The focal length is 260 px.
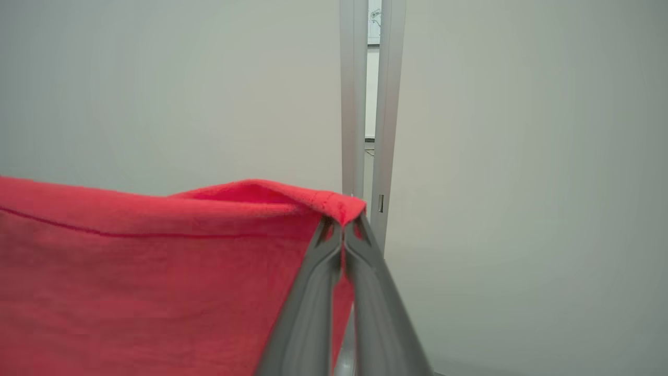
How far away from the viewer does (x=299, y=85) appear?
402 millimetres

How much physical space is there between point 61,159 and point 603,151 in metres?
1.020

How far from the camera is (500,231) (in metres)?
0.427

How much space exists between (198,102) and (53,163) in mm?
445

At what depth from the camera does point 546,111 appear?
13.60 inches

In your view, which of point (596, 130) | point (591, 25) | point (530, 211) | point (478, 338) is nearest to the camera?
point (591, 25)

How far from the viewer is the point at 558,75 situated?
32.5 centimetres

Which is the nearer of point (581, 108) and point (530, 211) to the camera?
point (581, 108)

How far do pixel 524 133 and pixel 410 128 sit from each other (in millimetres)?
159

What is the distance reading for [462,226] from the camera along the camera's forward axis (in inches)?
17.24

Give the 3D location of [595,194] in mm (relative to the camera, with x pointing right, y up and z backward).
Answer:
(393, -10, -372)

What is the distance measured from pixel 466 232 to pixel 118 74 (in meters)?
0.679

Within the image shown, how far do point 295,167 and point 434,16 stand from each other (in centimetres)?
30.2

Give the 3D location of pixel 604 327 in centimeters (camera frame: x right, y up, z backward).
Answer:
(50.8, -26.3, -45.2)

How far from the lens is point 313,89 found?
0.401 metres

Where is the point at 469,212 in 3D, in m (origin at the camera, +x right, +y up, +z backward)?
(0.225, -0.042, -0.426)

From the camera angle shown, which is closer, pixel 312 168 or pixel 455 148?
pixel 455 148

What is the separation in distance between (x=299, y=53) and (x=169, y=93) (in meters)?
0.249

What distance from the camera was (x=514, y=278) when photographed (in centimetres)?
45.5

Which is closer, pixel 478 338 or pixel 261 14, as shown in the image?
pixel 261 14

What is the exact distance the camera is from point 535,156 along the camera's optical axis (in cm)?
37.1

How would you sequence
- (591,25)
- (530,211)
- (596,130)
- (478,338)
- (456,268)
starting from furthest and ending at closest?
(478,338) → (456,268) → (530,211) → (596,130) → (591,25)

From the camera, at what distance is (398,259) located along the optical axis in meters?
0.492
